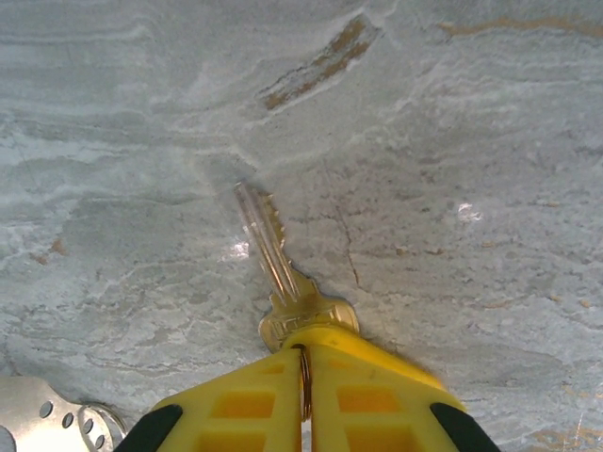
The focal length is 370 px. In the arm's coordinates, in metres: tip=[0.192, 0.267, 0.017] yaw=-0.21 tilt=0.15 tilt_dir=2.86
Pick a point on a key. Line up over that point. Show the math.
Key: at (284, 283)
Where the gripper would land: (309, 349)
Error right in the image ≈ -0.006 m
Error up in the image ≈ 0.022 m
Image right, in the arm's axes = (cos(yaw), sin(yaw)) = (cos(-0.21), sin(-0.21)) = (0.978, -0.208)
Image up, in the arm's axes = (-sin(yaw), cos(yaw)) = (0.208, 0.978)
Move = error right × image right + error up × image up = -0.006 × (0.978, -0.208) + 0.022 × (0.208, 0.978) = (-0.001, 0.023) m
New position = tip + move = (0.192, 0.267) + (-0.001, 0.023) = (0.191, 0.290) m
Distance to move = √((-0.001)² + 0.023²) = 0.023 m
Already lined up (within 0.02 m)? 0.023 ≥ 0.02, so no
